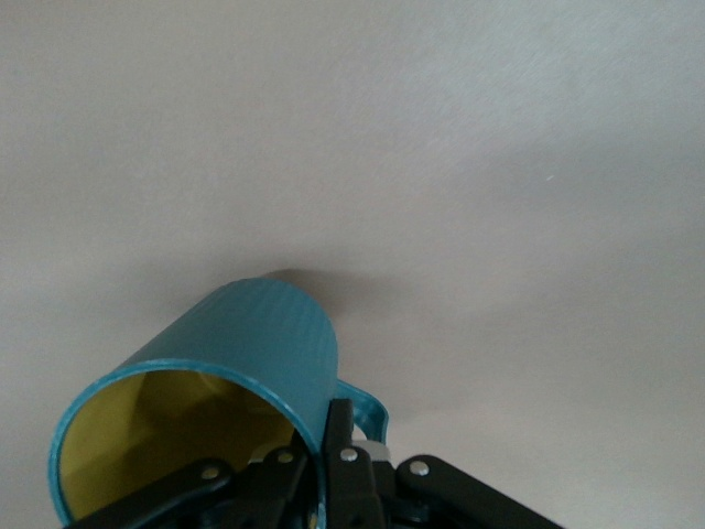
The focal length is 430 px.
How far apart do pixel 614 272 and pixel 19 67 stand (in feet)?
1.07

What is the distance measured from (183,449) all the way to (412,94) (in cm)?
19.6

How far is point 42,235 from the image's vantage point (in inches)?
9.04

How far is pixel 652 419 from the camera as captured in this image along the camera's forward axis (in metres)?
0.24

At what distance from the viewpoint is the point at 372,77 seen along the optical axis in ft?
0.70

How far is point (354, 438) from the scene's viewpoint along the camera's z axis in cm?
21.4

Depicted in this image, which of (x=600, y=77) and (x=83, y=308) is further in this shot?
(x=83, y=308)

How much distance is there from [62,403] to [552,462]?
0.29 m

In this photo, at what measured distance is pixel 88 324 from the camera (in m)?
0.24

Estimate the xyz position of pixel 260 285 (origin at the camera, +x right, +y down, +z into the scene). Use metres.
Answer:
(-0.040, 0.008, 0.181)

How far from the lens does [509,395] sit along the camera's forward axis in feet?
0.80

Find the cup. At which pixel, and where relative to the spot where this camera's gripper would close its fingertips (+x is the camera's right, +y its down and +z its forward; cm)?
(253,342), offset (-2.1, -3.6, -2.9)

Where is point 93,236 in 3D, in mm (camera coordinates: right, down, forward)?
(-142, -16, 229)

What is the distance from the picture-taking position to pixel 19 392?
9.79 inches

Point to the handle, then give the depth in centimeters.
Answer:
[369, 409], 19.9 centimeters

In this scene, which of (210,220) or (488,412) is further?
(488,412)

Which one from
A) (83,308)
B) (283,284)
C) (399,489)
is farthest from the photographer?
(83,308)

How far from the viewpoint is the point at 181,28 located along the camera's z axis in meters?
0.21
